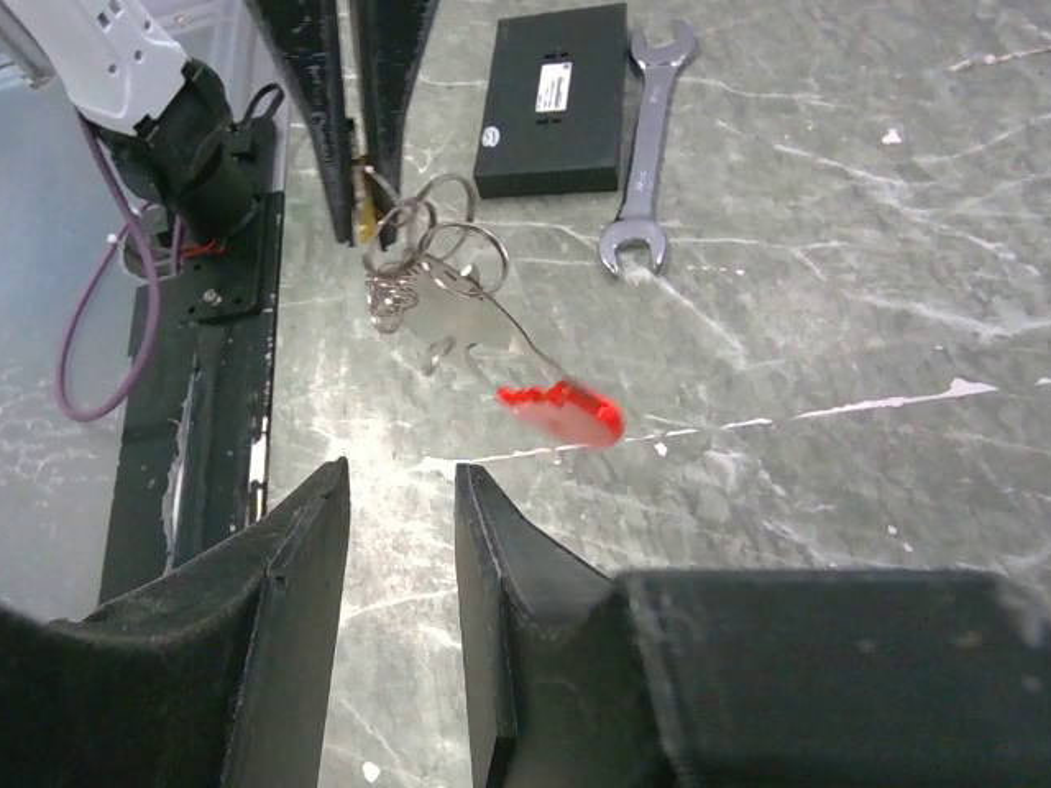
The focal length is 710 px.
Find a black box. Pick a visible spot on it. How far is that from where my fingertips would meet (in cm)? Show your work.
Where the fingertips would meet: pixel (402, 480), depth ≈ 14.9 cm
Black box: pixel (549, 130), depth ≈ 50.7 cm
Forward = object depth − fingertip depth = 50.7 − 14.9 = 35.8 cm
Right of the fingertips ≈ 9.1 cm
Down from the fingertips ≈ -20.4 cm
Distance = √(forward² + right² + down²) = √(35.8² + 9.1² + (-20.4)²) = 42.2 cm
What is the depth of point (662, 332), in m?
0.447
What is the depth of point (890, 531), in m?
0.367
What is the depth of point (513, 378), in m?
0.463
